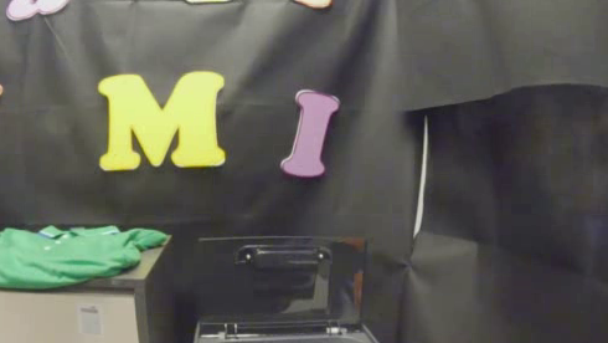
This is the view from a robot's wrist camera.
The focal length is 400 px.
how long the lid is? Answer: around 36.1 centimetres
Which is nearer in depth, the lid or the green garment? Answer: the green garment
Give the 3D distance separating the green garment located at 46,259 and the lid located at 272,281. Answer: around 45.8 centimetres
